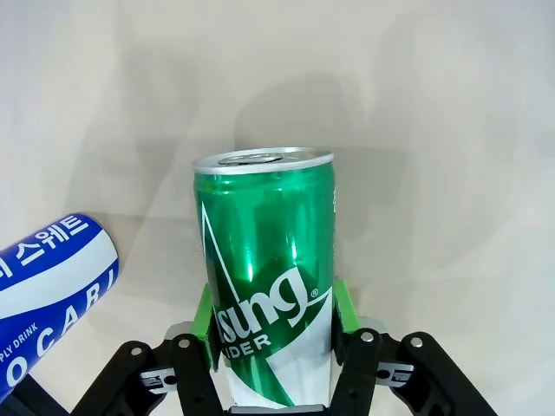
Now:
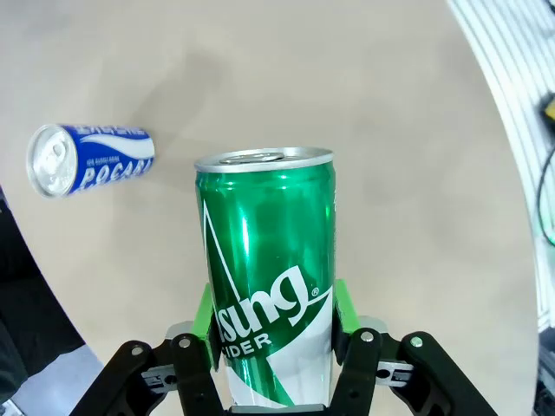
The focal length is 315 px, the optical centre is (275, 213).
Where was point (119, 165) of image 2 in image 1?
[43, 333]
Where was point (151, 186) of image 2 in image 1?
[131, 305]
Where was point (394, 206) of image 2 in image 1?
[537, 269]
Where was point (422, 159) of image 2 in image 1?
out of view
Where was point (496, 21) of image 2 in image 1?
out of view
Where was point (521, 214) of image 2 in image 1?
out of view
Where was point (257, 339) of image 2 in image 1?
moved
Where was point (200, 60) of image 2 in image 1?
[149, 63]
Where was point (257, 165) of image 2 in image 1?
moved
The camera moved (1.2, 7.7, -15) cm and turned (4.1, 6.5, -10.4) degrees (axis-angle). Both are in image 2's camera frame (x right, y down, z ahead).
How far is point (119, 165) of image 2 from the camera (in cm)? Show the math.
Match in image 1: (43, 333)
Lens distortion: too large to triangulate
Estimated depth ≈ 23.4 cm
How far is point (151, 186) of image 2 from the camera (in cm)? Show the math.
Match in image 1: (131, 305)
Lens distortion: too large to triangulate
Estimated depth ≈ 30.8 cm
